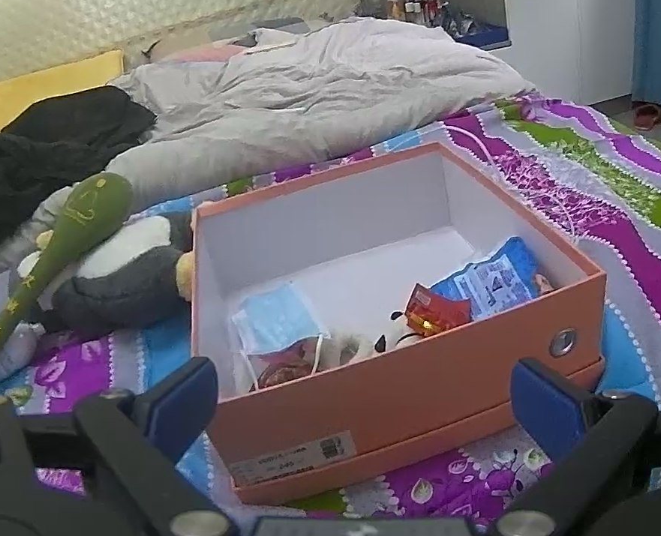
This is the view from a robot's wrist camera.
- the surface at (656, 88) minus the surface at (106, 218) depth: 1478 mm.
- the surface at (656, 88) / the surface at (74, 288) distance: 2459 mm.
- the surface at (376, 218) depth value: 684 mm.
- straight-line distance the surface at (376, 218) to the surface at (465, 402): 333 mm.
- nearest pick (the surface at (465, 402), the surface at (443, 253)): The surface at (465, 402).
- distance the surface at (182, 227) to the surface at (443, 253): 320 mm.
- range to the surface at (74, 288): 625 mm.
- sensor-to-surface at (182, 227) distance: 675 mm.
